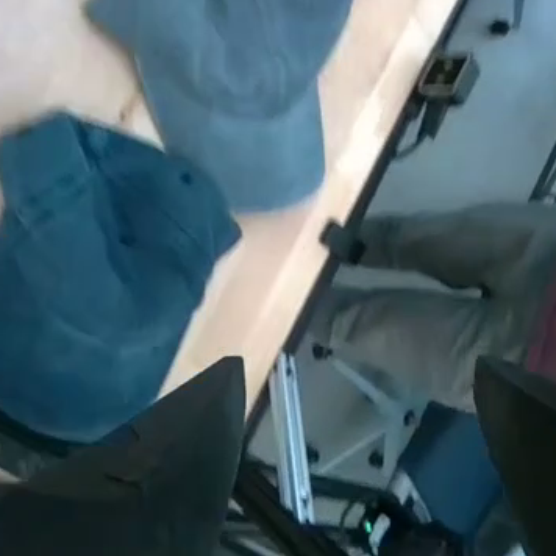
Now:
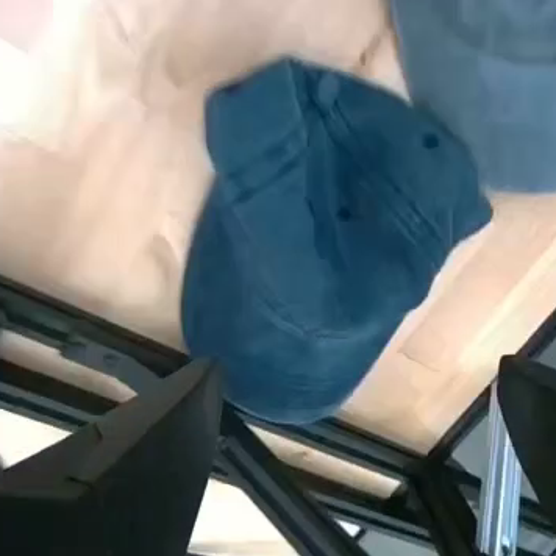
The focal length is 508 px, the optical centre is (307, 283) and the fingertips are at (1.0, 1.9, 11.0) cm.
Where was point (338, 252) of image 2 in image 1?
[125, 270]
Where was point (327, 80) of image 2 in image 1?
[97, 131]
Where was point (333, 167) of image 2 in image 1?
[110, 201]
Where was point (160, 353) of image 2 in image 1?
out of view
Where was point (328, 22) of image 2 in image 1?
[90, 84]
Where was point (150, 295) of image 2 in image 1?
out of view
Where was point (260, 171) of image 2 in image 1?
[55, 194]
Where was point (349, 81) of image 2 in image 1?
[113, 133]
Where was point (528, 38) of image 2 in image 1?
[241, 100]
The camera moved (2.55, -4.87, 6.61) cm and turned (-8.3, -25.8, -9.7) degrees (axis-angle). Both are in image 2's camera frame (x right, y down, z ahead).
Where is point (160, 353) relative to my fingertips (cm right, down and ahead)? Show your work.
In image 1: out of view, so can't triangulate
Depth ~ 31.6 cm
Right of the camera = (x - centre x) * depth / focal length = (160 - 307) * 31.6 / 508 = -9.1 cm
Down from the camera = (y - centre y) * depth / focal length = (353 - 283) * 31.6 / 508 = 4.4 cm
From the fingertips = (right, down, depth) - fingertips = (-9.1, 4.4, 31.6) - (1.0, 1.9, 11.0) = (-10.1, 2.5, 20.6) cm
Is that point where the fingertips would close? no
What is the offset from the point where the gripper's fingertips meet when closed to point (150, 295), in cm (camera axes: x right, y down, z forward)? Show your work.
In image 1: out of view, so can't triangulate
Depth ~ 31.4 cm
Right of the camera = (x - centre x) * depth / focal length = (150 - 307) * 31.4 / 508 = -9.7 cm
Down from the camera = (y - centre y) * depth / focal length = (295 - 283) * 31.4 / 508 = 0.7 cm
From the fingertips = (right, down, depth) - fingertips = (-9.7, 0.7, 31.4) - (1.0, 1.9, 11.0) = (-10.7, -1.2, 20.4) cm
Is that point where the fingertips would close? no
